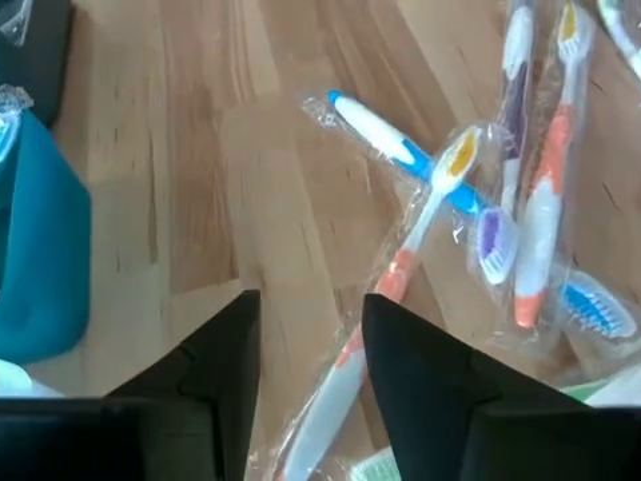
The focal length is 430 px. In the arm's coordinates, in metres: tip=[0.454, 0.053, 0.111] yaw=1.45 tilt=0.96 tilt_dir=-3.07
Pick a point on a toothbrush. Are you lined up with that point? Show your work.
Toothbrush: at (542, 214)
Where the gripper would land if lowered vertically: (355, 403)
Gap right in the picture ≈ 0.091 m
Gap up in the picture ≈ 0.070 m
Picture right, in the arm's axes = (cos(yaw), sin(yaw)) = (cos(1.45), sin(1.45)) = (0.121, 0.993)
Picture up, in the arm's axes = (-sin(yaw), cos(yaw)) = (-0.993, 0.121)
Move = gap right × picture right + gap up × picture up = 0.091 × (0.121, 0.993) + 0.070 × (-0.993, 0.121) = (-0.058, 0.099) m
Target = tip + move = (0.454, 0.053) + (-0.058, 0.099) = (0.396, 0.152) m
Distance to move = √((-0.058)² + 0.099²) = 0.115 m
Lined up (within 0.02 m)? 0.115 ≥ 0.02, so no
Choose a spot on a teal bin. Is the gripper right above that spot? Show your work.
Teal bin: at (20, 253)
Where the gripper would land if lowered vertically: (355, 403)
Gap right in the picture ≈ -0.128 m
Gap up in the picture ≈ 0.054 m
Picture right, in the arm's axes = (cos(yaw), sin(yaw)) = (cos(1.45), sin(1.45)) = (0.121, 0.993)
Picture up, in the arm's axes = (-sin(yaw), cos(yaw)) = (-0.993, 0.121)
Move = gap right × picture right + gap up × picture up = -0.128 × (0.121, 0.993) + 0.054 × (-0.993, 0.121) = (-0.069, -0.121) m
Target = tip + move = (0.454, 0.053) + (-0.069, -0.121) = (0.385, -0.068) m
Distance to move = √((-0.069)² + (-0.121)²) = 0.139 m
Lined up (within 0.02 m)? 0.139 ≥ 0.02, so no
